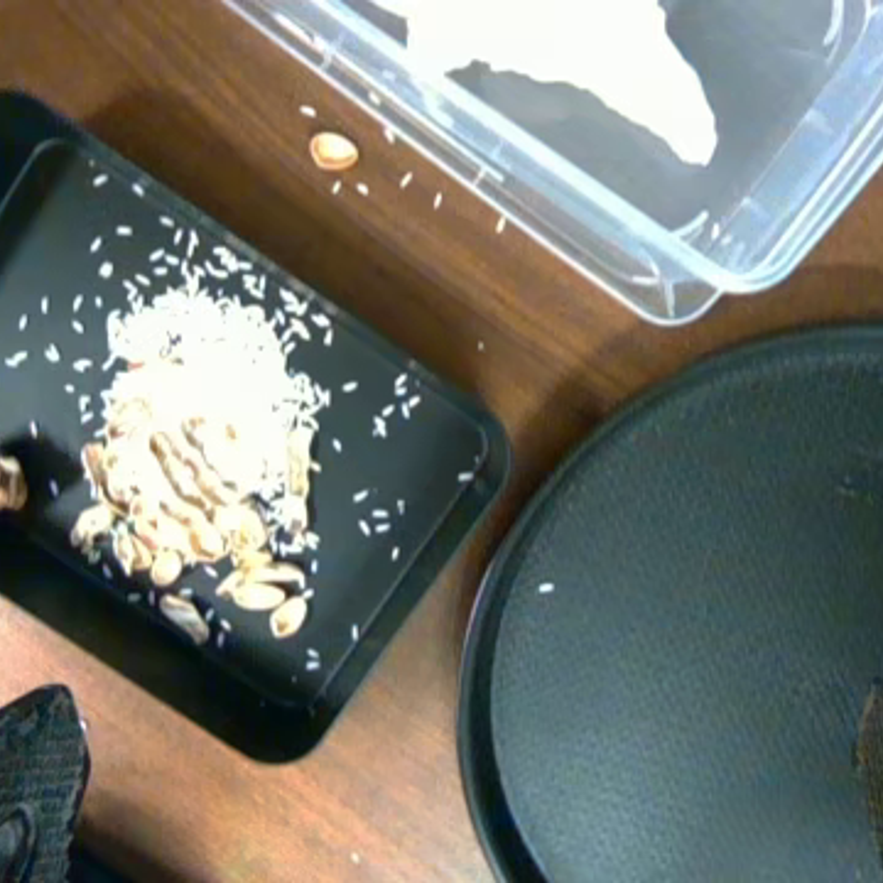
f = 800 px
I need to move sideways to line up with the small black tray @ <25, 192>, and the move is 20.9 cm left.
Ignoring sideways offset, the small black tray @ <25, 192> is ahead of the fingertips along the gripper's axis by 30.7 cm.
